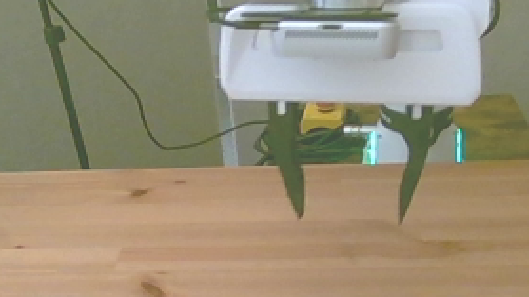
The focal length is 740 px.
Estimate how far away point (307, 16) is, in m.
0.531
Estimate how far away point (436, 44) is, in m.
0.524
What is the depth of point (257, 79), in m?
0.558
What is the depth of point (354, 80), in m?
0.543
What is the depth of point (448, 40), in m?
0.519
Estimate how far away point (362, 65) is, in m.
0.538
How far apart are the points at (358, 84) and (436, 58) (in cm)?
5.9
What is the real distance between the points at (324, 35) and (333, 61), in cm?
2.0
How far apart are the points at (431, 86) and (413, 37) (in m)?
0.037
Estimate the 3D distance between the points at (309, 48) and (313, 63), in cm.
1.1
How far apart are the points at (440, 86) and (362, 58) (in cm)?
6.0
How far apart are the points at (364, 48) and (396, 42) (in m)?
0.024
